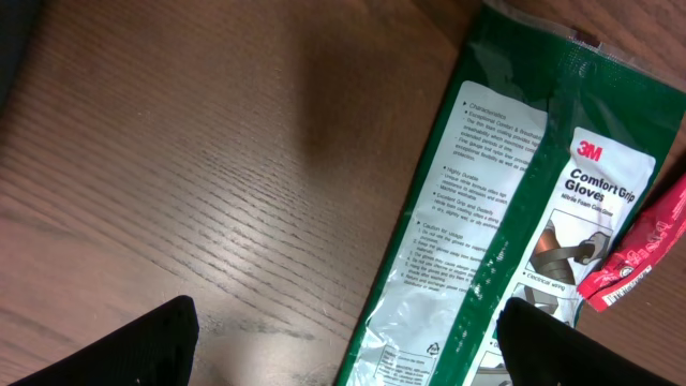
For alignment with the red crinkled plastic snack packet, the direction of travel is right.
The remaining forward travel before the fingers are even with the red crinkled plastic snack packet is 10.0 cm.
